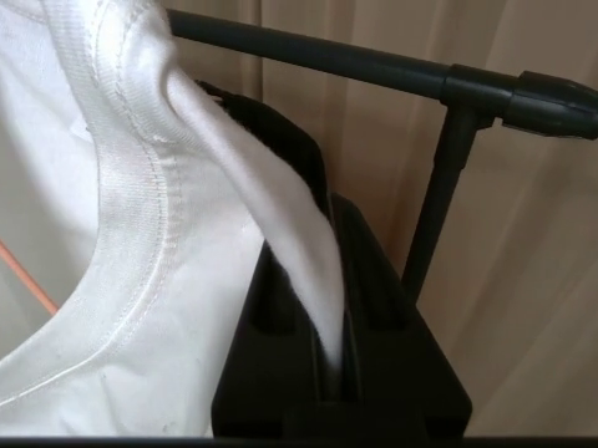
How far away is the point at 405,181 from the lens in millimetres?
731

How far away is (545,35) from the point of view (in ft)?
1.610

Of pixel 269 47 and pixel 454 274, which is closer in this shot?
pixel 269 47

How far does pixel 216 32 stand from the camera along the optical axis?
340 millimetres

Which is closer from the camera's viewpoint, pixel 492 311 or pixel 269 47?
pixel 269 47

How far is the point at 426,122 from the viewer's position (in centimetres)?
65.0

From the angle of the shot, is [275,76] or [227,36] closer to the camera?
[227,36]

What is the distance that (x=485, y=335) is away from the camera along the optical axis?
2.734 ft

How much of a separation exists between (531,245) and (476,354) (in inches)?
12.61

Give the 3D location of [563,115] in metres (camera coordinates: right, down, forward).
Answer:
(0.147, -0.061, 0.227)

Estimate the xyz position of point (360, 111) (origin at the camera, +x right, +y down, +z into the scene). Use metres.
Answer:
(0.106, -0.194, 0.699)

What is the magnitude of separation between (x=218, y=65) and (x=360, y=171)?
355 mm

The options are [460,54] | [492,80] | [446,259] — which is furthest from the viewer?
[446,259]

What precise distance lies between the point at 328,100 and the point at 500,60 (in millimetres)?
279

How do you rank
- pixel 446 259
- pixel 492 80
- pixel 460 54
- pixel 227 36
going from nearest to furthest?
1. pixel 492 80
2. pixel 227 36
3. pixel 460 54
4. pixel 446 259

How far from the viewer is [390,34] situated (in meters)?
0.584

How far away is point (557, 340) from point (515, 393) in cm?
20.9

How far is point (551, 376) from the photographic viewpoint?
0.789 m

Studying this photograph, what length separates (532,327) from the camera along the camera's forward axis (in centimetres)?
75.3

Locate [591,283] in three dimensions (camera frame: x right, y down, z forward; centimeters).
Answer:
(45.0, 9.1, 63.1)

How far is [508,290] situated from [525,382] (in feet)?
0.785

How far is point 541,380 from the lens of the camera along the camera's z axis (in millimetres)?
810

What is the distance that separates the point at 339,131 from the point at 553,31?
35.0 centimetres
